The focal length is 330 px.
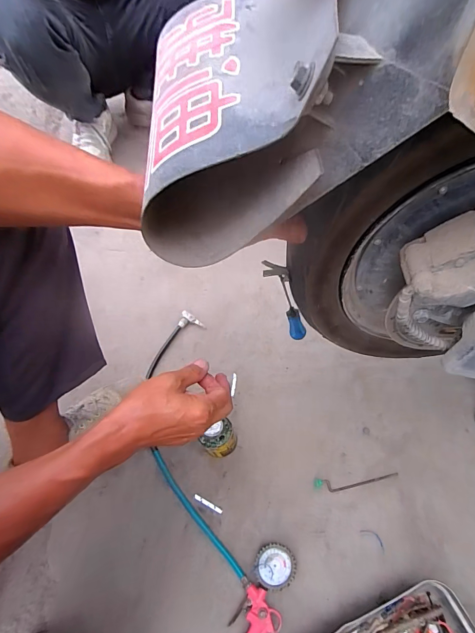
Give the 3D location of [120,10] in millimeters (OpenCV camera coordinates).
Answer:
(-252, -678, 1040)

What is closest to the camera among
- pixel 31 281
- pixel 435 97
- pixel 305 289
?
pixel 435 97

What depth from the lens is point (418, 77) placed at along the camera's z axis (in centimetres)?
18.3

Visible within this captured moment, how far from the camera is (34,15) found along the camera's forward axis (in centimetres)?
75.9

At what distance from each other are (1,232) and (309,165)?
30.4 centimetres

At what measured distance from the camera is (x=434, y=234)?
0.920ft

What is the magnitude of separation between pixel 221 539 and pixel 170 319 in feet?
1.630

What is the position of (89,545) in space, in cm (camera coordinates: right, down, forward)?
(-26.4, 41.9, 54.3)

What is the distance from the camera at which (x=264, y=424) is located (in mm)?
638

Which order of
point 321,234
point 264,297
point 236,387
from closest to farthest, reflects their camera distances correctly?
point 321,234 < point 236,387 < point 264,297

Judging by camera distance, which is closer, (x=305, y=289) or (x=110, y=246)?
(x=305, y=289)

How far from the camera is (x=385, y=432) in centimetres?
60.7

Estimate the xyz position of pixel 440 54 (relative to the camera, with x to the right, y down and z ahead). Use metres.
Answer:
(0.096, -0.113, 0.174)

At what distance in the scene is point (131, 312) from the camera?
854 millimetres

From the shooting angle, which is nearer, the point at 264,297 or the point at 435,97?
the point at 435,97

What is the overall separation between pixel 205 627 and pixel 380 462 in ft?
1.395

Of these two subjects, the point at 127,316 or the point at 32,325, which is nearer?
the point at 32,325

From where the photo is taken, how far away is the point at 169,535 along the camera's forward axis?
53.6 cm

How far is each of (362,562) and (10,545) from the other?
1.674 ft

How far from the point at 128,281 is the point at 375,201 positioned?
2.372 feet

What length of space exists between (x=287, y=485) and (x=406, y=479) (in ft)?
0.774

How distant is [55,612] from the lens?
0.486m

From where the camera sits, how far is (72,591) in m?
0.502
